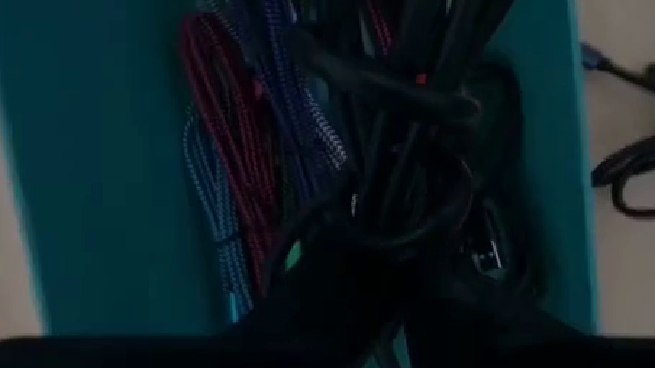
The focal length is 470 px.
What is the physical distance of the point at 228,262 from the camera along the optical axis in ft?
0.776

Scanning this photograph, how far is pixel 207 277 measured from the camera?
0.782 ft

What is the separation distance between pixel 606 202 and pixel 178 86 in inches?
9.02

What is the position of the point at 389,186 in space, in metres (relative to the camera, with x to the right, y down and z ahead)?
(0.013, 0.000, 0.096)

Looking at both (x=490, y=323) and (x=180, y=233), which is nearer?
(x=490, y=323)

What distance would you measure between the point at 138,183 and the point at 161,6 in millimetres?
81

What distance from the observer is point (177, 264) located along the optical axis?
21.3 centimetres

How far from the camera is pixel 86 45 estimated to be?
16.9 centimetres

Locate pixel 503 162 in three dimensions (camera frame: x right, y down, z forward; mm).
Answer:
(81, -10, 214)

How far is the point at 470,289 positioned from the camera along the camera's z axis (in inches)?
2.87

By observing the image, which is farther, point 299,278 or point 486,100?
point 486,100

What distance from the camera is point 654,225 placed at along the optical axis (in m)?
0.246

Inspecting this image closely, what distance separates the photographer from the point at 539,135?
0.196 metres

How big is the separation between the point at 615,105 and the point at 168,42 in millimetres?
226

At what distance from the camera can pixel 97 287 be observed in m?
0.161

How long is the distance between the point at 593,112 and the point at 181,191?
21.3 cm

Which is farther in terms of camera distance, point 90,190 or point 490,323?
point 90,190

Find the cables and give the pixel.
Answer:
[257,135]
